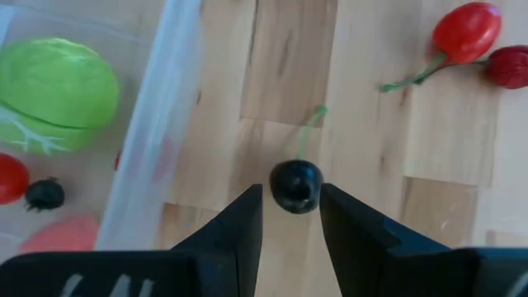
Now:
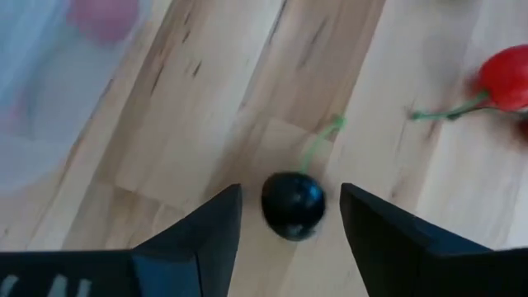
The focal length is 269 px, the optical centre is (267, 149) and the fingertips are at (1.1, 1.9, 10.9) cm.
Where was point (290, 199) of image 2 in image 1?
[292, 182]
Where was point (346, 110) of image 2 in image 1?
[326, 99]
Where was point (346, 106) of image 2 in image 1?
[325, 95]
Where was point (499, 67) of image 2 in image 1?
[446, 29]
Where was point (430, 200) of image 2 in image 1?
[415, 157]
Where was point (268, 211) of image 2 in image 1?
[277, 195]
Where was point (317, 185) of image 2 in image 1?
[312, 166]
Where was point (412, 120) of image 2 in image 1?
[384, 92]
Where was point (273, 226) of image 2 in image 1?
[283, 205]
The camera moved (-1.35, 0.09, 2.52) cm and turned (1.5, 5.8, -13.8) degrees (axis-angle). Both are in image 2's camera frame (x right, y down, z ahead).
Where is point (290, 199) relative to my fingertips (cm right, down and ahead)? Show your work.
In image 1: (292, 182)
Lens distortion: small
Without the rotation = (292, 182) rotated by (-1.5, -5.8, 13.8) degrees = (256, 191)
Parallax in x = 256 - 290 = -34 px
Pixels from centre = 256 - 267 = -11 px
Depth = (focal length × move right - pixels from centre × move ahead) / parallax = (269 × (-1.35) - (-11) × 2.52) / (-34) = (-363.15 - (-27.72)) / (-34) = -335.43 / (-34) = 9.9 cm
Right of the camera = (x - centre x) × depth / focal length = (290 - 267) × 9.9 / 269 = 0.8 cm
Down from the camera = (y - centre y) × depth / focal length = (199 - 149) × 9.9 / 269 = 1.8 cm
From the fingertips = (right, down, depth) - fingertips = (0.8, 1.8, 9.9) - (1.1, 1.9, 10.9) = (-0.3, -0.1, -1.0) cm
Is that point where the fingertips would close? yes
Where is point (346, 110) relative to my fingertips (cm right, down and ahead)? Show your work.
In image 1: (326, 99)
Lens distortion: small
Without the rotation = (326, 99) rotated by (-1.5, -5.8, 13.8) degrees = (307, 119)
Parallax in x = 307 - 346 = -39 px
Pixels from centre = 307 - 267 = 40 px
Depth = (focal length × move right - pixels from centre × move ahead) / parallax = (269 × (-1.35) - 40 × 2.52) / (-39) = (-363.15 - 100.8) / (-39) = -463.95 / (-39) = 11.9 cm
Right of the camera = (x - centre x) × depth / focal length = (346 - 267) × 11.9 / 269 = 3.5 cm
Down from the camera = (y - centre y) × depth / focal length = (110 - 149) × 11.9 / 269 = -1.7 cm
From the fingertips = (right, down, depth) - fingertips = (3.5, -1.7, 11.9) - (1.1, 1.9, 10.9) = (2.4, -3.6, 1.0) cm
Is that point where the fingertips would close? no
